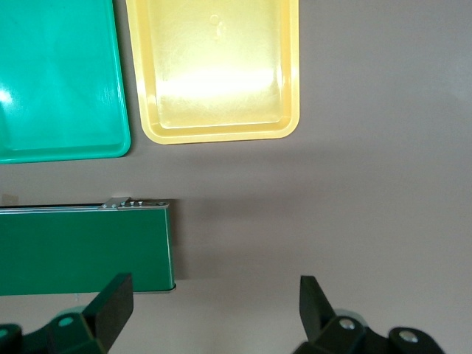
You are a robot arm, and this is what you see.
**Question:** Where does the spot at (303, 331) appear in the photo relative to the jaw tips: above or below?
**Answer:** Below.

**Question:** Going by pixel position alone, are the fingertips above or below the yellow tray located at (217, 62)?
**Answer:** Below.

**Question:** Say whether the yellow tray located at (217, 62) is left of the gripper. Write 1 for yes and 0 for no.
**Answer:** 1

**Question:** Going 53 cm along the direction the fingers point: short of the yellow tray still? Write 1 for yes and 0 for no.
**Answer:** 0

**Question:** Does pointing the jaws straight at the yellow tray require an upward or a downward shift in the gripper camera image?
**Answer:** Up.

